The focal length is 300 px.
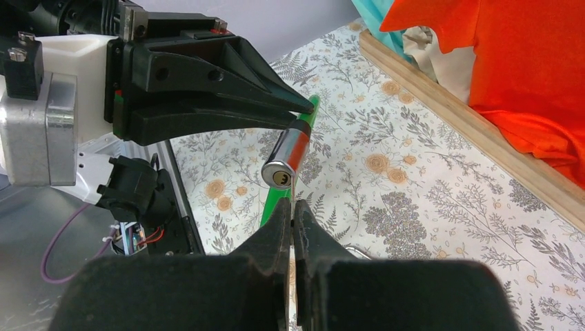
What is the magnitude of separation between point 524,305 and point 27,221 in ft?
2.929

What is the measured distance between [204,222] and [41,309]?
1.027 ft

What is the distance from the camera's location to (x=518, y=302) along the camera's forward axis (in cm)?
38.0

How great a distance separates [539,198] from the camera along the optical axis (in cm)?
43.5

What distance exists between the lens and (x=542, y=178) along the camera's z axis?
0.412 metres

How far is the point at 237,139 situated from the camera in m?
0.619

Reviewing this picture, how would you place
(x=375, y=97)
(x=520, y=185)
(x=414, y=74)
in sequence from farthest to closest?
(x=375, y=97)
(x=414, y=74)
(x=520, y=185)

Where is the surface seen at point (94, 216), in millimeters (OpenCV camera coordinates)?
(-401, 95, 592)

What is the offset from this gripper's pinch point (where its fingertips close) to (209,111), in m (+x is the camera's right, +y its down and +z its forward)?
(-0.055, -0.056, 0.045)

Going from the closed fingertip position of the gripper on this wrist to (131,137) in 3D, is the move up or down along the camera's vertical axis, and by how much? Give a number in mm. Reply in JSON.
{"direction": "up", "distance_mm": 37}

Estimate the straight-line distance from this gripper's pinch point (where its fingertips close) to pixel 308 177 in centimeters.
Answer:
38.9

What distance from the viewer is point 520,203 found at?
1.447ft

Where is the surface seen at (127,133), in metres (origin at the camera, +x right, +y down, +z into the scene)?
(-0.100, -0.021, 0.176)

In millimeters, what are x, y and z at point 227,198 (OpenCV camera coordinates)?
(-125, 54, 550)

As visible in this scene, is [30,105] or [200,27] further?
[200,27]

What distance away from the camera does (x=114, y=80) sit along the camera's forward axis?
0.162 m

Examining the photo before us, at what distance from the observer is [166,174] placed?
1.981ft

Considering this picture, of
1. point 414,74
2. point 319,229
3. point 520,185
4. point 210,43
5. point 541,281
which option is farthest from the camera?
point 414,74

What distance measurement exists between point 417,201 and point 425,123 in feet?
0.516

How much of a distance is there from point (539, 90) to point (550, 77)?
2.7cm

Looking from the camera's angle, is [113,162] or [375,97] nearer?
[113,162]

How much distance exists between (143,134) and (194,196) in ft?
1.365

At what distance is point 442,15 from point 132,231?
2.021ft

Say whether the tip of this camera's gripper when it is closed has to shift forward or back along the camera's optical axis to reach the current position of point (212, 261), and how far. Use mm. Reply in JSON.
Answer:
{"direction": "back", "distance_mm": 115}

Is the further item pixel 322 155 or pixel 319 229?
pixel 322 155

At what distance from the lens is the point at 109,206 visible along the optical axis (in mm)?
446

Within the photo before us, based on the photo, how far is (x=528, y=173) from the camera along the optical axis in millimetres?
430
